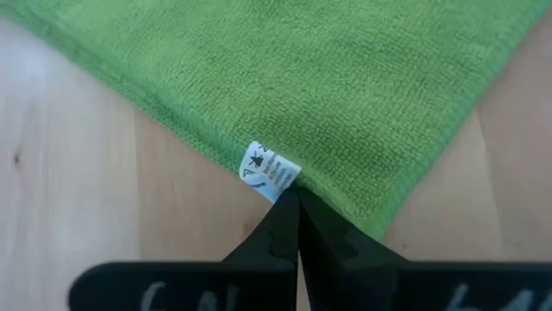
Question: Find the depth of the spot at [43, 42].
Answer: about 133 millimetres

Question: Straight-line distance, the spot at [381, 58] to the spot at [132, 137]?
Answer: about 105 millimetres

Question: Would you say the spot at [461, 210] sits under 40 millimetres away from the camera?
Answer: nope

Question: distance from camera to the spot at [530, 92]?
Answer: about 95 millimetres

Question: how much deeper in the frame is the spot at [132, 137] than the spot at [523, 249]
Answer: about 28 millimetres

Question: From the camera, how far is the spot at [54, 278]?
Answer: about 118 millimetres

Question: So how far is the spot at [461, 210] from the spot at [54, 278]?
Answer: about 163 millimetres

